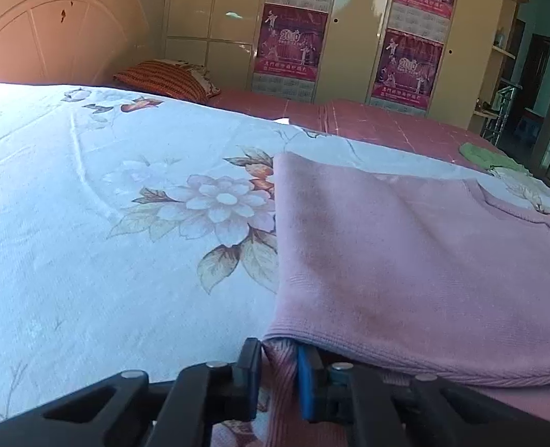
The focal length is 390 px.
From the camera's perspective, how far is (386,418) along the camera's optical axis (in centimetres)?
7.1

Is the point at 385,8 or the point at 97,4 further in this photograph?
the point at 385,8

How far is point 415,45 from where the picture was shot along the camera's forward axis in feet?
6.878

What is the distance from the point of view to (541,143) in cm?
294.8

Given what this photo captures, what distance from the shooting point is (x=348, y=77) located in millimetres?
2231

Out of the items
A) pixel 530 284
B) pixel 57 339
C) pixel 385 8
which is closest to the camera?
pixel 57 339

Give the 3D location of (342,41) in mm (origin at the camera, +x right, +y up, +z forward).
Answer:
(399, 1107, 2122)

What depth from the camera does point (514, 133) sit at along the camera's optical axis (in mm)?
4510

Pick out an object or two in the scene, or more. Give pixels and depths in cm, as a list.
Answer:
- pink sweater [445,259]: 21.7 cm

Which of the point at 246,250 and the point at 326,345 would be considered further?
the point at 246,250

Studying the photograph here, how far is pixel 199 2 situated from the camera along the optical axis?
6.637ft

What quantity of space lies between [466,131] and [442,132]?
0.272 meters

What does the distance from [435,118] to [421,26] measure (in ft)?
2.039

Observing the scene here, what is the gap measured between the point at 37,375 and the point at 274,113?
5.187ft

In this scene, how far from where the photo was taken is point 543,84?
4.230 metres

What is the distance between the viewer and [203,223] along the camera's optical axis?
0.748 ft

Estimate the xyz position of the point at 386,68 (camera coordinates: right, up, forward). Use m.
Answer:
(0.679, 0.969, 2.185)

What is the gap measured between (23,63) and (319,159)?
104.5 centimetres
